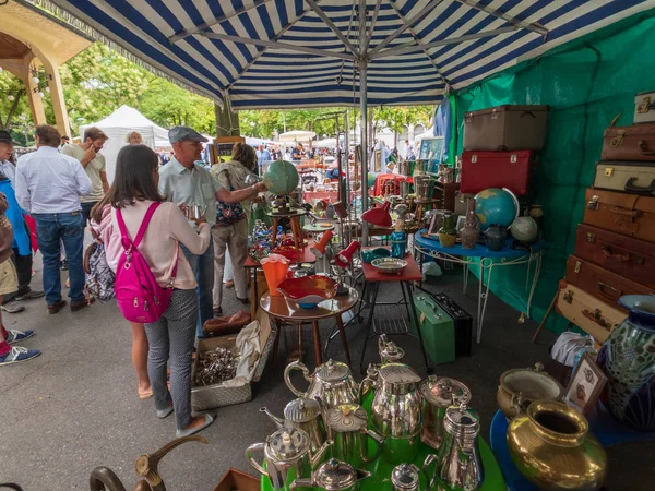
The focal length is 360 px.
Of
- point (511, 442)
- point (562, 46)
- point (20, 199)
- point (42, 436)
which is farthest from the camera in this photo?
point (20, 199)

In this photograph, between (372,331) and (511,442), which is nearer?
(511,442)

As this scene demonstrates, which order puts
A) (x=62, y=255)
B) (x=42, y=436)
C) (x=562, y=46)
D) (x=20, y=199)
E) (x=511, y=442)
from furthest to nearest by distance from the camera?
(x=62, y=255) → (x=20, y=199) → (x=562, y=46) → (x=42, y=436) → (x=511, y=442)

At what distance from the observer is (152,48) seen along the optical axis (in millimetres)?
2781

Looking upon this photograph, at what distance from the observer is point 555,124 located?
3330mm

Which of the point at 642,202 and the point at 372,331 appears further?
the point at 372,331

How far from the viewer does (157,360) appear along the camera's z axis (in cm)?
220

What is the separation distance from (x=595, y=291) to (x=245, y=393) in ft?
8.20

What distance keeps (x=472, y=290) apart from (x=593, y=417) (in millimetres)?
3438

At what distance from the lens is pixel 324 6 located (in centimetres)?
322

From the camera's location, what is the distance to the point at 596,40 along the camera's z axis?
2.78 m

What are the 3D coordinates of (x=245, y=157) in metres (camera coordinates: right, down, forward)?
(-0.92, -0.98, 4.00)

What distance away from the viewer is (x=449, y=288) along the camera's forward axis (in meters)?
4.59

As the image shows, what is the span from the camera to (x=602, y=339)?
2303 mm

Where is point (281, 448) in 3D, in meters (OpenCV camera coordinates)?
(-0.12, 0.54, 0.95)

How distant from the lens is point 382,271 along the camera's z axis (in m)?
2.72

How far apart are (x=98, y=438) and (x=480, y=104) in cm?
523

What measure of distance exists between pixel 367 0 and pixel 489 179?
2.03 m

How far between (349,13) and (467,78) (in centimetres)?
210

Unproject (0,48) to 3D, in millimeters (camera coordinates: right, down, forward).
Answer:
(-8487, -5115, 9266)

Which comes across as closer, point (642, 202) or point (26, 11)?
point (642, 202)

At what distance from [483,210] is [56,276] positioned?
4.63m

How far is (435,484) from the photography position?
3.37 ft
